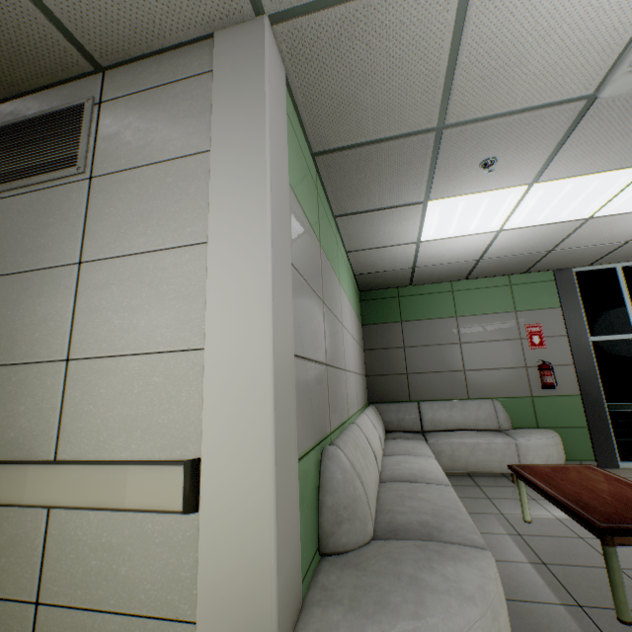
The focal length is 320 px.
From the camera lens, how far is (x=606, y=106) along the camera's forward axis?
225 centimetres

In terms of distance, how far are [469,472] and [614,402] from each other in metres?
2.81

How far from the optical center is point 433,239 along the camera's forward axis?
425 centimetres

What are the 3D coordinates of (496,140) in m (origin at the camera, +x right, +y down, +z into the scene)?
(1.44, -1.40, 2.52)

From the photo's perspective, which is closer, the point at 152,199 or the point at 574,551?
the point at 152,199

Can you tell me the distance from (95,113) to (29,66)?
1.48ft

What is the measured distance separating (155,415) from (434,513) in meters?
1.77

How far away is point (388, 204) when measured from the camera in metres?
3.35

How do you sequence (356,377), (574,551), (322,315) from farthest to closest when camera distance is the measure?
(356,377)
(574,551)
(322,315)

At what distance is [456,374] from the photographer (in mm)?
5707

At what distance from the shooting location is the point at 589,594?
212 cm

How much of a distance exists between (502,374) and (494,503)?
7.98 ft

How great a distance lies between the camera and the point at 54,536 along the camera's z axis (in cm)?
132

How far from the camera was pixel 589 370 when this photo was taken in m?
5.24

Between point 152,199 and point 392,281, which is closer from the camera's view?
point 152,199

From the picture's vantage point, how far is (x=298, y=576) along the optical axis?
4.19 ft

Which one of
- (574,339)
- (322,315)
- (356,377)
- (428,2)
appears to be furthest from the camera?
(574,339)

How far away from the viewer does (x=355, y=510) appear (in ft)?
5.53

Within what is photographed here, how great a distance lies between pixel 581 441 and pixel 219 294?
6355 millimetres

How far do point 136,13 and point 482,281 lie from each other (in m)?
5.99

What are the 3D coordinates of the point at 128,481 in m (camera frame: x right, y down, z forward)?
(-0.73, 0.65, 1.23)

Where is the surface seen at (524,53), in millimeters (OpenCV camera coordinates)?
(1227, -1540, 1856)

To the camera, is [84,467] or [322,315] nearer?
[84,467]
